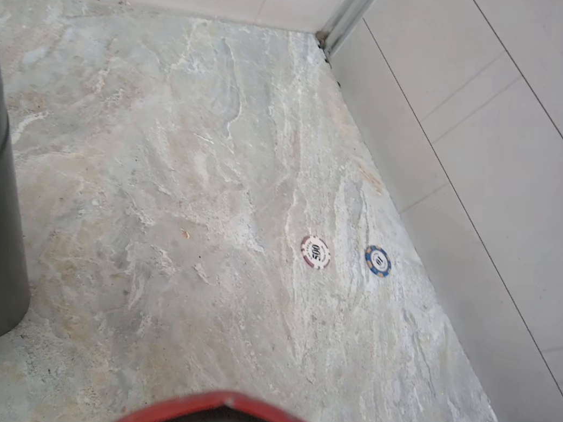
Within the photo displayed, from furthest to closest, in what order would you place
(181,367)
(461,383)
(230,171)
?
1. (461,383)
2. (230,171)
3. (181,367)

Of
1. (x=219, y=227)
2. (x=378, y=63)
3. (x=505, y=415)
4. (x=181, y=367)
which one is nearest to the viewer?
(x=181, y=367)

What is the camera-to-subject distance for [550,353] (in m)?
0.481

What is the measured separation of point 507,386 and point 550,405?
4.2 cm

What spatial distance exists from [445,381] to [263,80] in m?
0.432

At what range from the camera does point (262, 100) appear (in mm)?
514

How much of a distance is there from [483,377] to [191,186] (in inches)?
18.00

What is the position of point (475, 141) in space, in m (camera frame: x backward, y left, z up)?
(-0.536, -0.237, 0.078)

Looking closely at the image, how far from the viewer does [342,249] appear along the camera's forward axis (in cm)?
47.0

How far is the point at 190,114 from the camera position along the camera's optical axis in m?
0.433

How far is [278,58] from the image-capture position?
1.893 ft

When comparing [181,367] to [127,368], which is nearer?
[127,368]

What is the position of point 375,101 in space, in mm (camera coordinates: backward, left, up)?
(-639, -138, 157)

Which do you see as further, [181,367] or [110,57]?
[110,57]

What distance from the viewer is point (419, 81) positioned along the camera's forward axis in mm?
587

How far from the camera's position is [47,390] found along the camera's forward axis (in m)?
0.231

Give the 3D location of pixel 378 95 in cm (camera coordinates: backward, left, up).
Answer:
(-63.4, -14.1, 16.4)

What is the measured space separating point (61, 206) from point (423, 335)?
44.0 cm

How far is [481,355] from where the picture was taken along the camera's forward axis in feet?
1.745

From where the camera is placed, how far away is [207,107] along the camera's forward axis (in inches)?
17.81

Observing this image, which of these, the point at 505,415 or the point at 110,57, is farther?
the point at 505,415

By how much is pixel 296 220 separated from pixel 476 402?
0.305 m

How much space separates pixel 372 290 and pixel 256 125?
24.3 centimetres
